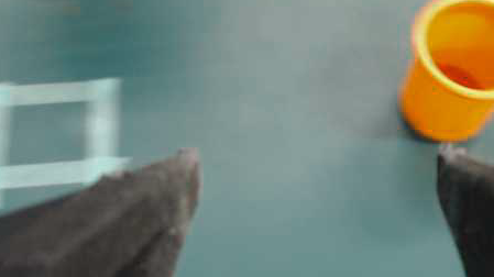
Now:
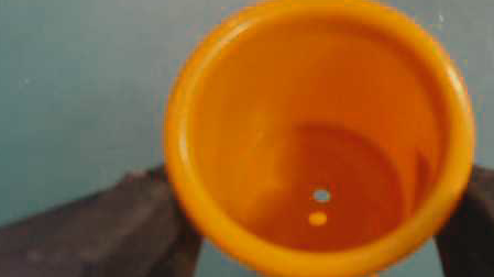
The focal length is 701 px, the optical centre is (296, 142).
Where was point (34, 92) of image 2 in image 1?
out of view
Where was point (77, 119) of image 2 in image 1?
out of view
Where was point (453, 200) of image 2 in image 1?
moved
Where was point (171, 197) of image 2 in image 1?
on the gripper
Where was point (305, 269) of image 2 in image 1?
moved
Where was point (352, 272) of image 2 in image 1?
moved
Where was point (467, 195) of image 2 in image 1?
on the gripper
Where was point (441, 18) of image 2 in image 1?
out of view
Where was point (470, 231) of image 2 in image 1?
on the gripper
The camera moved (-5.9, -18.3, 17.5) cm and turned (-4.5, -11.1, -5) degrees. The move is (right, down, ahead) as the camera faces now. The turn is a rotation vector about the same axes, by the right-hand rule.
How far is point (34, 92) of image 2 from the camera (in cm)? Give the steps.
Same point in image 1: out of view, so can't triangulate
Depth ≈ 27.5 cm
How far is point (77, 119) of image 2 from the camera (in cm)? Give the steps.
Same point in image 1: out of view, so can't triangulate
Depth ≈ 27.0 cm
